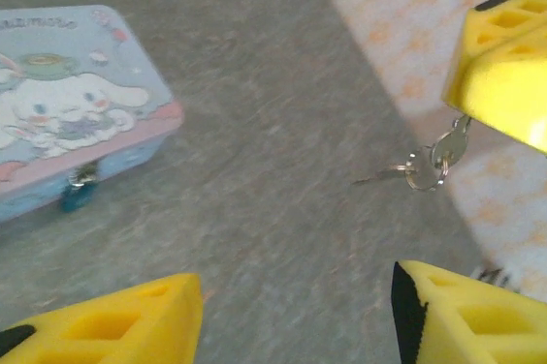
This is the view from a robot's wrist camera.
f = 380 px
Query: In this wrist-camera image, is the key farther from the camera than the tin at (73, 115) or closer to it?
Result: Closer.
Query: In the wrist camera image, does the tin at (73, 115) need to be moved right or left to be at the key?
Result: Right.
